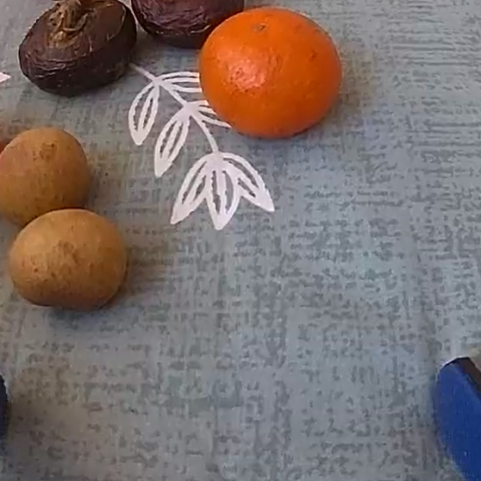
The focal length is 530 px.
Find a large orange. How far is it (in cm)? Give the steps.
Location: (270, 66)
Edge pixels: (199, 72), (341, 72)
Size in pixels = 341 - 199 = 142 px
True size ≈ 3.9 cm
Depth = focal length · true size / size in pixels = 530 · 3.9 / 142 = 14.6 cm
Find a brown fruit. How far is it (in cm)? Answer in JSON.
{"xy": [40, 175], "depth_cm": 13.0}
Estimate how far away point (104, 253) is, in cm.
11.7
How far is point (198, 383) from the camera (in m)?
0.114
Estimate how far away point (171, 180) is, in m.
0.148
